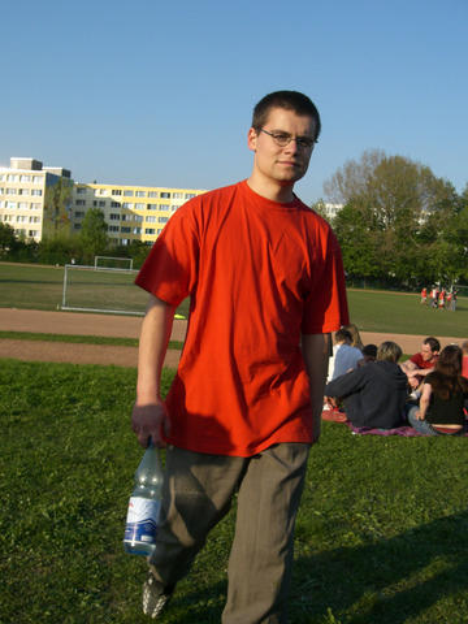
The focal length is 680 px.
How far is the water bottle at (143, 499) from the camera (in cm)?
178.0
